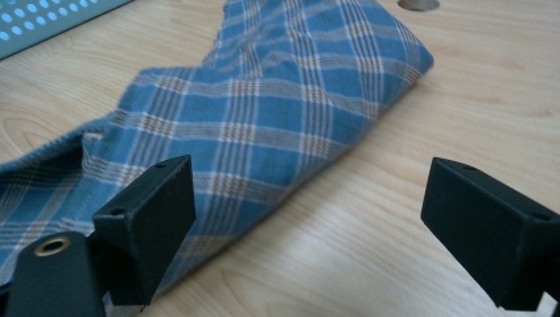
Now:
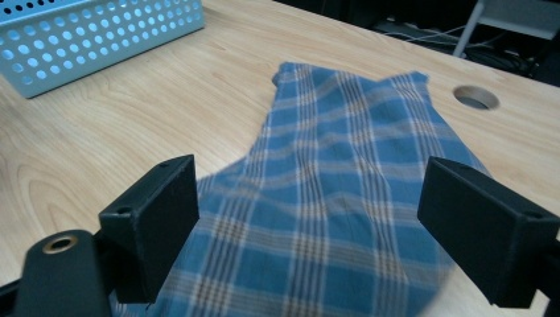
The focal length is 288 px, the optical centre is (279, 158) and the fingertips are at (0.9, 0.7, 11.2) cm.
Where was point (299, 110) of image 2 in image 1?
[245, 22]
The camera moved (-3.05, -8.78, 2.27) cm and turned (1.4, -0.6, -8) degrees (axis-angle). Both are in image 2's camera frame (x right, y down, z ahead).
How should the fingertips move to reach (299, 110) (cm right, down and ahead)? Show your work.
Same point in image 1: (245, 22)
Lens distortion: small
With the camera's turn undone = (245, 22) rotated by (-1.4, 0.6, 8) degrees = (267, 27)
Disparity in y = 27 - 110 = -83 px
Pixels from centre = 27 - 158 = -131 px
Depth = (focal length × move down - pixels from centre × move ahead) / disparity = (288 × (-8.78) - (-131) × 2.27) / (-83) = (-2528.64 - (-297.37)) / (-83) = -2231.27 / (-83) = 26.9 cm
Right of the camera = (x - centre x) × depth / focal length = (299 - 279) × 26.9 / 288 = 1.9 cm
Down from the camera = (y - centre y) × depth / focal length = (110 - 158) × 26.9 / 288 = -4.5 cm
Offset = (right, down, depth) - fingertips = (1.9, -4.5, 26.9) - (0.9, 0.7, 11.2) = (1.0, -5.2, 15.7) cm
Between the fingers? no
